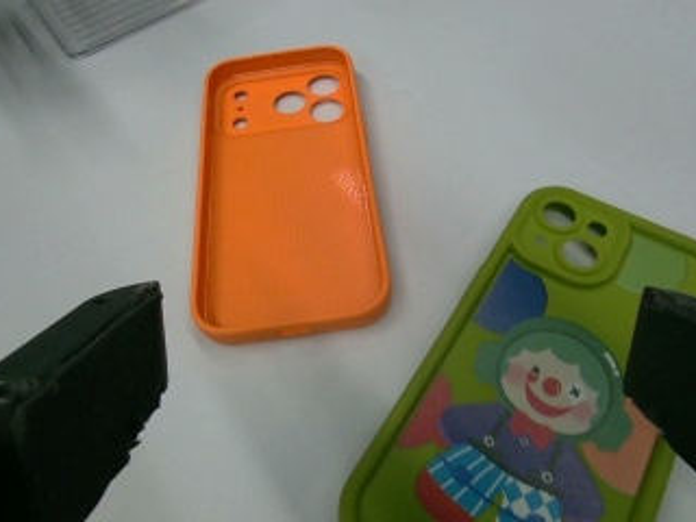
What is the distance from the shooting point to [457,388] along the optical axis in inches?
5.95

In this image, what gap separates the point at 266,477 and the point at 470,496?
6.4 cm

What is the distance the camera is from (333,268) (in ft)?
0.620

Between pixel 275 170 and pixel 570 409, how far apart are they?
6.05 inches

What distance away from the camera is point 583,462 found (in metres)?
0.137

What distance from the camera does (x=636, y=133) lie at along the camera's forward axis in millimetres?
215

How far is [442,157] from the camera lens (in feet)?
0.711

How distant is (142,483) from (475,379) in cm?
11.4

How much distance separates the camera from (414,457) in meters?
0.142

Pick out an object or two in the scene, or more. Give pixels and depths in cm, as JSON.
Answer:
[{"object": "orange phone case", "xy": [290, 190], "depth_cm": 21.2}, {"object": "green phone case", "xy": [540, 381], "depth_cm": 15.0}]

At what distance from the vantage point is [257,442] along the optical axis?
158 mm

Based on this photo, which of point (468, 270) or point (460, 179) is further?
point (460, 179)

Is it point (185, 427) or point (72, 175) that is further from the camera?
point (72, 175)

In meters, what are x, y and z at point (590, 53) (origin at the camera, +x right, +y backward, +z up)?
(0.127, -0.247, 0.109)

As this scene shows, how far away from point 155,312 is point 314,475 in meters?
0.094

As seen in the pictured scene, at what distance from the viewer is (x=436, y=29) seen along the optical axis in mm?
268

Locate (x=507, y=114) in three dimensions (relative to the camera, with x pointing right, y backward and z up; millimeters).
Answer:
(77, -228, 71)

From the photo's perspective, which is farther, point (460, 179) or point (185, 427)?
point (460, 179)
